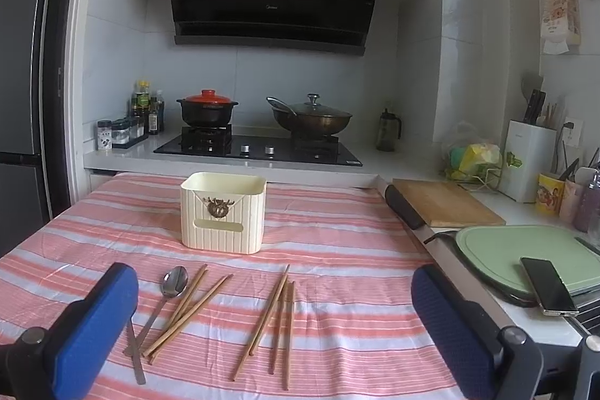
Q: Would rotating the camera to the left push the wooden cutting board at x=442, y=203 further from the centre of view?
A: yes
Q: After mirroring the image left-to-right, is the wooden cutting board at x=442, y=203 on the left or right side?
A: left
